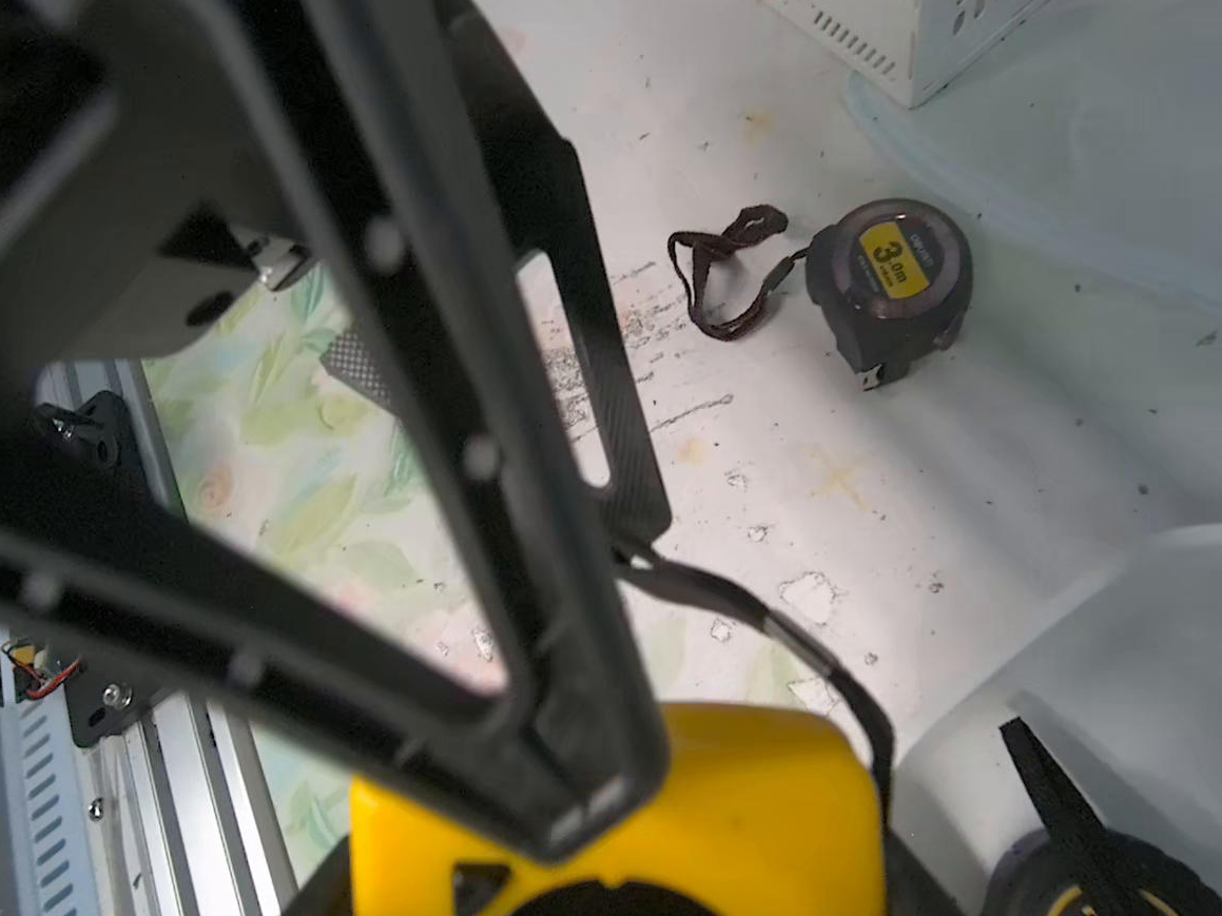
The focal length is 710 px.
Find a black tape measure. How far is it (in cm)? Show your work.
Location: (891, 260)
Opposite edges: (853, 210), (935, 350)
Size in the image = sqrt((935 - 853)**2 + (350 - 210)**2) = 162 px
Actual size ~ 6.2 cm
Distance from the camera = focal length * actual size / size in the image = 710 * 6.2 / 162 = 27.2 cm
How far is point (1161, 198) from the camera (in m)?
0.291
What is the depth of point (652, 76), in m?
0.402
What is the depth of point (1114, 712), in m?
0.236
